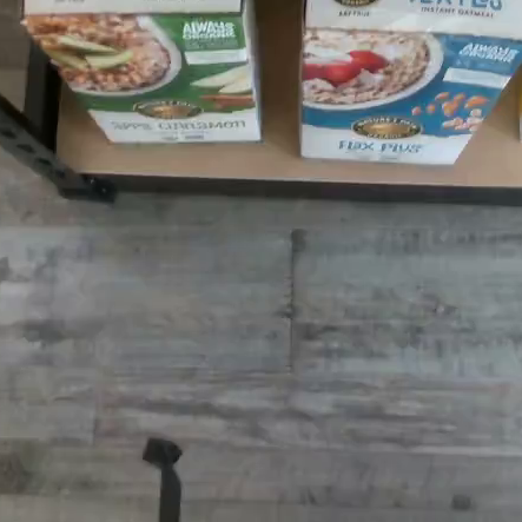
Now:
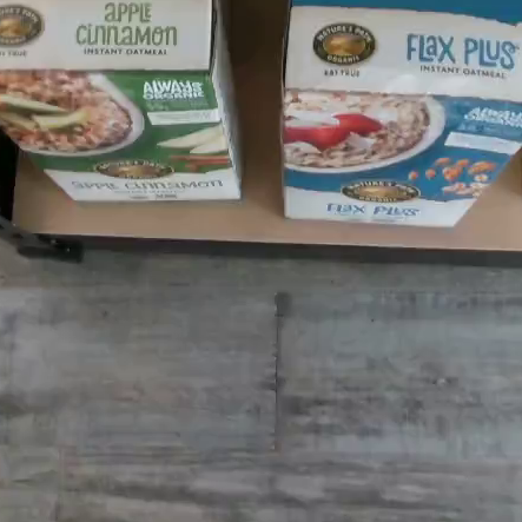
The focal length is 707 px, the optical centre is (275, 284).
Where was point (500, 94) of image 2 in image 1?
[490, 32]
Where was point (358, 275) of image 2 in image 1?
[366, 214]
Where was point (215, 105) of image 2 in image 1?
[243, 45]
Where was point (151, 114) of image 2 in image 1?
[188, 54]
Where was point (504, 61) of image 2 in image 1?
[494, 3]
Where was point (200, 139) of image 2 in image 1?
[229, 79]
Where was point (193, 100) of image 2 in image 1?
[226, 40]
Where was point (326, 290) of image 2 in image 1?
[337, 228]
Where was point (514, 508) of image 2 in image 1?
[505, 421]
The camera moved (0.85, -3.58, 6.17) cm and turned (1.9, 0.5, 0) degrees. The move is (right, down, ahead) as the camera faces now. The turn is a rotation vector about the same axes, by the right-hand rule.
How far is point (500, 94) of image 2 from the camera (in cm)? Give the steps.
Same point in image 1: (490, 32)
Lens distortion: small
With the camera's turn undone = (490, 32) rotated by (-1.9, -0.5, 0) degrees = (481, 59)
Disparity in y = 59 - 94 = -35 px
Pixels from centre = 59 - 284 = -225 px
Depth = (focal length × move down - pixels from centre × move ahead) / disparity = (707 × (-3.58) - (-225) × 6.17) / (-35) = (-2531.06 - (-1388.25)) / (-35) = -1142.81 / (-35) = 32.7 cm
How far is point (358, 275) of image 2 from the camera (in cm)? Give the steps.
Same point in image 1: (366, 214)
Lens distortion: small
With the camera's turn undone = (366, 214) rotated by (-1.9, -0.5, 0) degrees = (359, 238)
Disparity in y = 238 - 275 = -37 px
Pixels from centre = 238 - 284 = -46 px
Depth = (focal length × move down - pixels from centre × move ahead) / disparity = (707 × (-3.58) - (-46) × 6.17) / (-37) = (-2531.06 - (-283.82)) / (-37) = -2247.24 / (-37) = 60.7 cm
